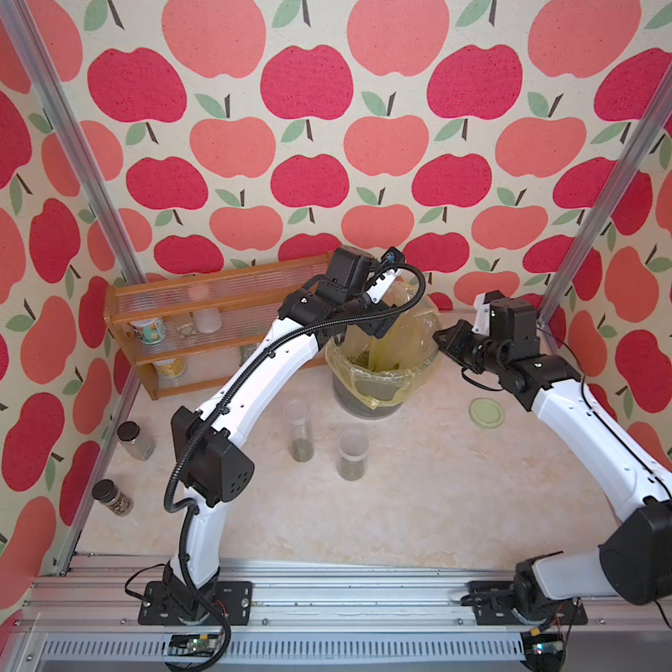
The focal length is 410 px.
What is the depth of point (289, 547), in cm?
82.0
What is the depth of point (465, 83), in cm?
82.4
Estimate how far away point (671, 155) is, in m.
0.810
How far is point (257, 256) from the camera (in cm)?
112.5
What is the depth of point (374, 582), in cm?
78.6
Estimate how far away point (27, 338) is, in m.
0.745
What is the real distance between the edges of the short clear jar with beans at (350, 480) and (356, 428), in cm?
13.2
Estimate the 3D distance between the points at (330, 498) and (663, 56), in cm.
108.4
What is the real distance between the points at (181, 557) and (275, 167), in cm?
81.2
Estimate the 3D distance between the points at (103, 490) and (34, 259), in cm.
45.5
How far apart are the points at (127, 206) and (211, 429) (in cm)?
76.2
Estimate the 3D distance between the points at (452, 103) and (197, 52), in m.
0.517
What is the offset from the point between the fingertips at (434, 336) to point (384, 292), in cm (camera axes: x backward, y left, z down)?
12.2, 11.9, -7.2
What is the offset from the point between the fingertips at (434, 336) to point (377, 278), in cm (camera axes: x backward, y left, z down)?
13.9, 13.3, -9.2
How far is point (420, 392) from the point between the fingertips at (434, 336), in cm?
26.7
